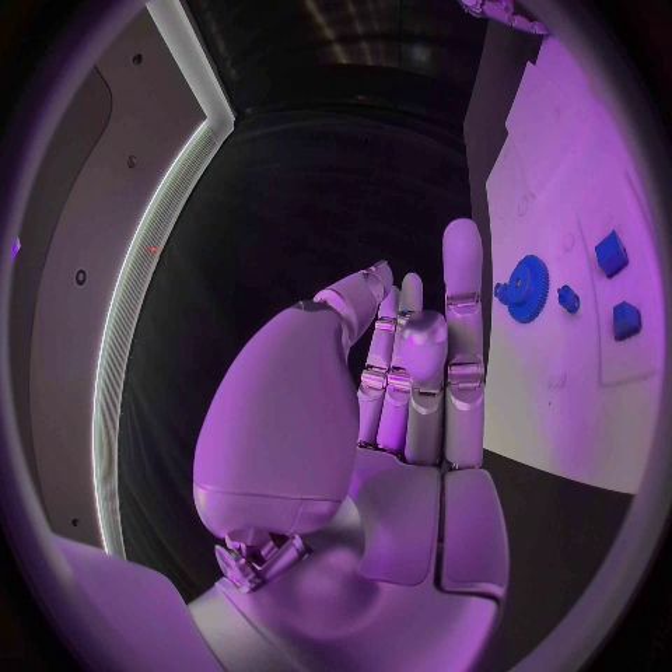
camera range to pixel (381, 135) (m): 0.684
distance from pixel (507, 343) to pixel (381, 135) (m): 0.911
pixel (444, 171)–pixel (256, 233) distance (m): 0.796
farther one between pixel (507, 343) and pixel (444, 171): pixel (444, 171)
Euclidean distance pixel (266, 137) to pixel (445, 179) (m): 1.072
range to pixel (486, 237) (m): 0.251
